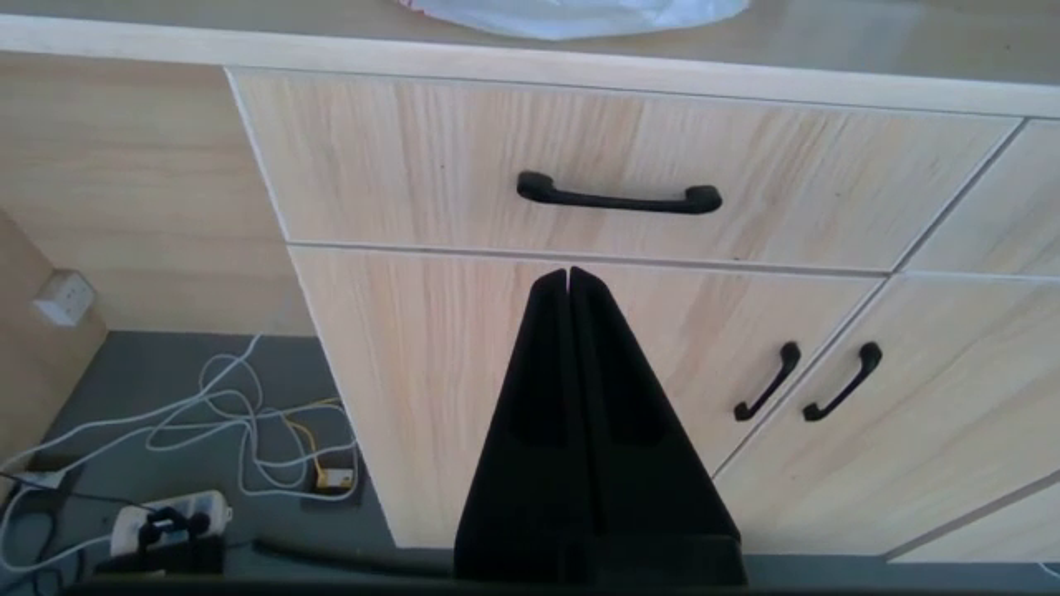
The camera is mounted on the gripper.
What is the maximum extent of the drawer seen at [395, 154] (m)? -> Roughly 0.389 m.
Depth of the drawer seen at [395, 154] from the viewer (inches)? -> 11.6 in.
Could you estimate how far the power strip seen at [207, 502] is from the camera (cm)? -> I'd say 100.2 cm.
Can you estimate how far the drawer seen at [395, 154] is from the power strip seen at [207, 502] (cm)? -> approx 98.2 cm
